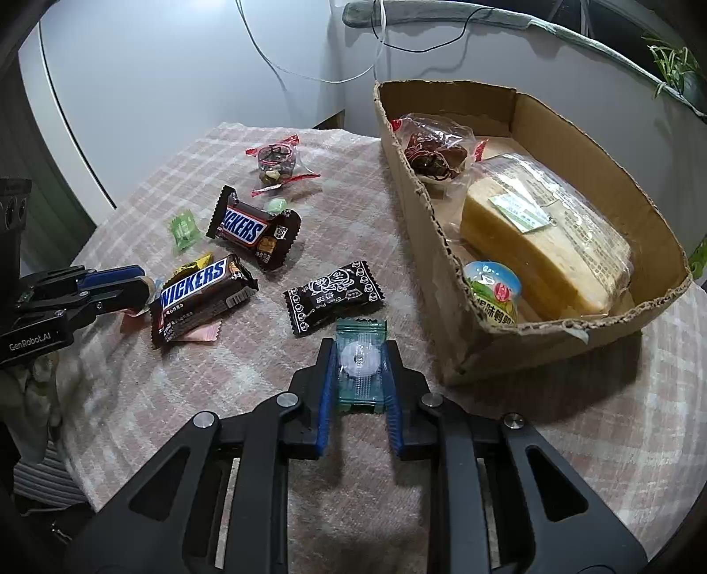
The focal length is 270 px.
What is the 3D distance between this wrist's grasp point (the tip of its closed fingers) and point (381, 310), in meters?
0.027

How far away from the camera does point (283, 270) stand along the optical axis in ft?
0.544

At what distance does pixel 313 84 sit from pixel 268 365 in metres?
0.648

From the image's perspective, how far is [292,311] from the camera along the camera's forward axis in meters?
0.145

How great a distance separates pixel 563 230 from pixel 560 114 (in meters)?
0.519

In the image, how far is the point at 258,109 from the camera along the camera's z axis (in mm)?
438

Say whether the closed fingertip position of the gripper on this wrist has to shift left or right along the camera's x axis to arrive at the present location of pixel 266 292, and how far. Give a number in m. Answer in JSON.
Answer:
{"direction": "left", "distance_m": 0.055}

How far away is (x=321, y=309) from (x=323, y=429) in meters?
0.073

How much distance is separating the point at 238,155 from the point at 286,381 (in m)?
0.270

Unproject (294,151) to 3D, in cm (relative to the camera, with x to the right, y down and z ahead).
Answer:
(-5.8, -12.2, 23.5)

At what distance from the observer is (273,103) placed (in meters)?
0.463

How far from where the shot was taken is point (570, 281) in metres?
0.097

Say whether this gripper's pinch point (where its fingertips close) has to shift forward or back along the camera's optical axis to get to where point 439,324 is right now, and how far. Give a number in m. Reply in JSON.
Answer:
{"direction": "back", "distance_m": 0.021}

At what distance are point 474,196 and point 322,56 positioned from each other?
0.628m

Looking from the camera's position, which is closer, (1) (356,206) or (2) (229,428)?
(2) (229,428)

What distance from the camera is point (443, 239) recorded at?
83 mm

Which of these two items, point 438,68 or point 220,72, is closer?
point 220,72

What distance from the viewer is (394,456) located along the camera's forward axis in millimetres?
98

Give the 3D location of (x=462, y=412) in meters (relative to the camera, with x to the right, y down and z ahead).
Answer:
(0.033, 0.041, 0.072)

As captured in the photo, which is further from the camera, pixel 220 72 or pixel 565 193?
pixel 220 72

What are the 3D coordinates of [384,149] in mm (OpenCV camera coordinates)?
(25, -114, 220)

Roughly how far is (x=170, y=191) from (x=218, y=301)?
8.49 inches

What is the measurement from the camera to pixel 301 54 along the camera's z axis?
17.37 inches

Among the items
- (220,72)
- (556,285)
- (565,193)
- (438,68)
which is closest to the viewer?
(556,285)

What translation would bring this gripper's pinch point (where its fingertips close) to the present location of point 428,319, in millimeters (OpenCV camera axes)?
(36, -16, 6)

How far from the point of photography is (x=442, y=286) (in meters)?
0.093

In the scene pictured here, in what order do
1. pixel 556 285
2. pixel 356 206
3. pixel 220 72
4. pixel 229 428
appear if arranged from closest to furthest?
pixel 229 428 → pixel 556 285 → pixel 356 206 → pixel 220 72
